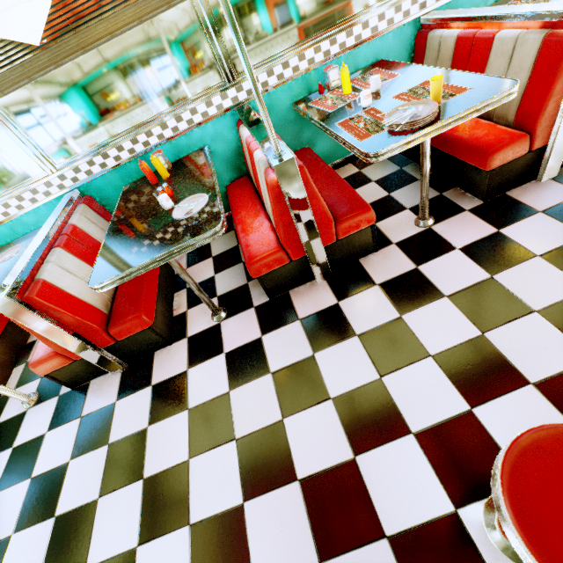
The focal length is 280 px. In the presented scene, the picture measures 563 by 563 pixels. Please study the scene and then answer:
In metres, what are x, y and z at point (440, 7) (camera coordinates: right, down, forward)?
(1.55, -2.67, 2.75)

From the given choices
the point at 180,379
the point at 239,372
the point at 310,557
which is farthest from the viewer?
the point at 180,379

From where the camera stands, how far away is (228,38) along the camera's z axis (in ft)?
8.30

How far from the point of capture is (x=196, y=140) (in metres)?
2.96

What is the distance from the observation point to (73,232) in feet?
8.29

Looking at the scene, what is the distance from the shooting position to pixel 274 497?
1526 millimetres

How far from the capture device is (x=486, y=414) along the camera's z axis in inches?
57.0

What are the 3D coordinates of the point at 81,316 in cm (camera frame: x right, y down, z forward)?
(-151, 26, 212)

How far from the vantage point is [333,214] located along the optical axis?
222 cm

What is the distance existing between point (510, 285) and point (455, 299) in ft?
1.12

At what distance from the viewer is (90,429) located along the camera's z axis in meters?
2.24

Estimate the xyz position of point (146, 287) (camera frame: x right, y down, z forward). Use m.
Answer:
(-1.20, 0.05, 2.50)

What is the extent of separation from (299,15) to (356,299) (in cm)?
261

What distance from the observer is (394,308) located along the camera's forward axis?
6.63 feet

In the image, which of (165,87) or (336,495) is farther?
(165,87)

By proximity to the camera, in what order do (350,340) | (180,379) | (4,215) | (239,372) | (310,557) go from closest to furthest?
(310,557) → (350,340) → (239,372) → (180,379) → (4,215)

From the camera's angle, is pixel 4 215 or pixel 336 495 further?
pixel 4 215

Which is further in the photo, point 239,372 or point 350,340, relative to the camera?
point 239,372

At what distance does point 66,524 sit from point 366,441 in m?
1.99

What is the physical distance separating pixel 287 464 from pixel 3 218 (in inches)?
145

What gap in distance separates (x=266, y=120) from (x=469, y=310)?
1.72m

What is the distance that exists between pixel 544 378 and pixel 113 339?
2889mm

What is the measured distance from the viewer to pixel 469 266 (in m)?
2.04
